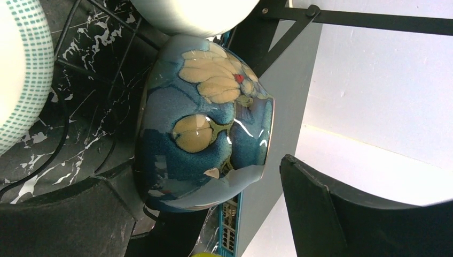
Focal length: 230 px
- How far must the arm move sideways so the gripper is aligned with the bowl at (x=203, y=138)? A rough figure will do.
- 3 millimeters to the left.
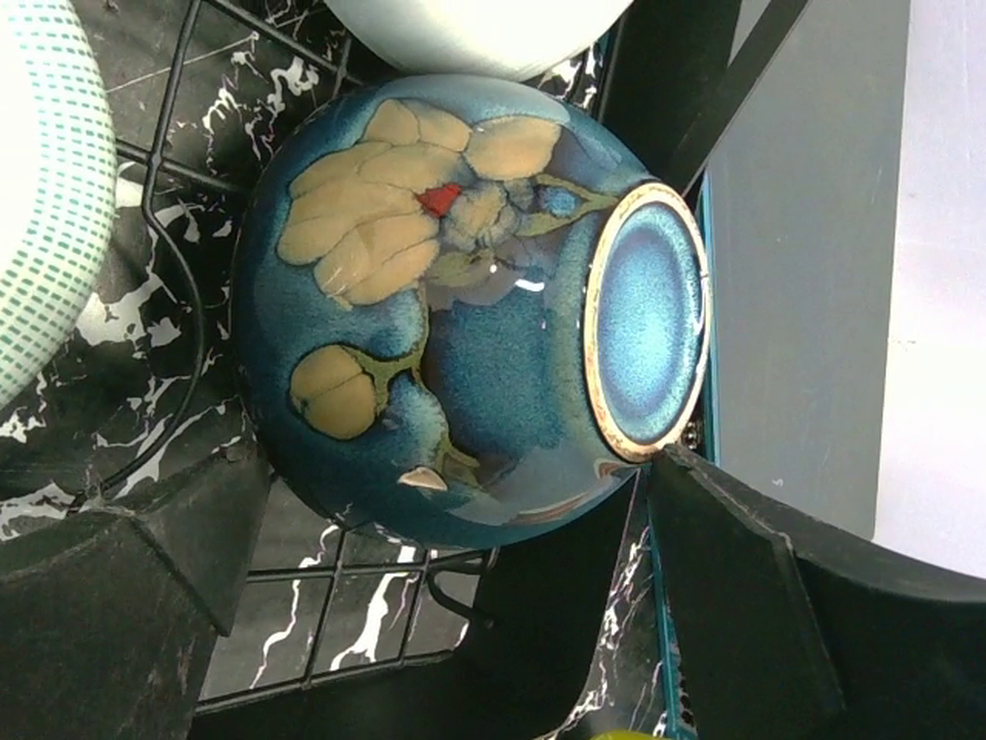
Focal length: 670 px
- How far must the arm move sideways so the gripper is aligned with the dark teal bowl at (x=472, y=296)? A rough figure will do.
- 5 millimeters to the right.
